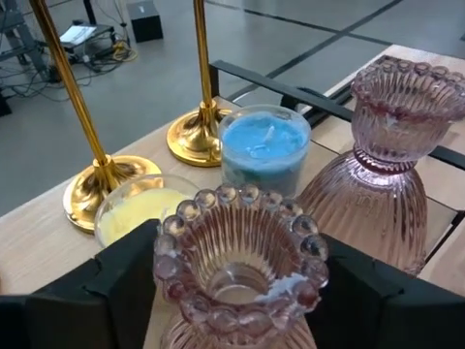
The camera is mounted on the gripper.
The gripper is lined up with the blue candle located at (263, 145) once it moves 1 inch to the right and 0 inches up.
Measured against the claw, the yellow candle located at (143, 209) lies left.
In the pointing direction, the distance still to close between the jaws and the blue candle located at (263, 145) is 3 inches.
